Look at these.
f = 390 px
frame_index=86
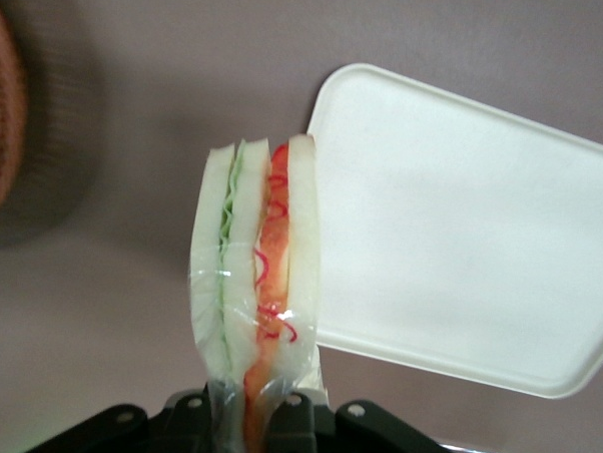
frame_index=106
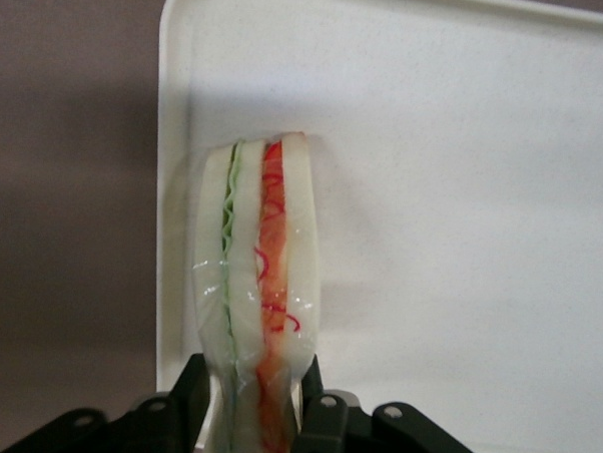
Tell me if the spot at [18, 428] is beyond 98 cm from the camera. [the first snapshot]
No

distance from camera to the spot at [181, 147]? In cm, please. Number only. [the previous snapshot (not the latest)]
34.2

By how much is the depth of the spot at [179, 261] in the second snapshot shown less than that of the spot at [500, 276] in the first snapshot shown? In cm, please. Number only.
17.8

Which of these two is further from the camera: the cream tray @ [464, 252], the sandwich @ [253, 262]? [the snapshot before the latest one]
cream tray

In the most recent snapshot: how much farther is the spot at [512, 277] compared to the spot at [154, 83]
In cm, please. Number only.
3.1

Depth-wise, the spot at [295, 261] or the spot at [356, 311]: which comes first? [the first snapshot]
spot at [295, 261]

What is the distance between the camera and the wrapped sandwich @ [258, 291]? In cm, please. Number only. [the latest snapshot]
12.7

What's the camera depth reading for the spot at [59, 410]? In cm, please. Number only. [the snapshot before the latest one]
45.6

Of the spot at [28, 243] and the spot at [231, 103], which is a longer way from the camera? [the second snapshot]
spot at [28, 243]

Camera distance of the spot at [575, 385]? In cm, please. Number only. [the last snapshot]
24.1

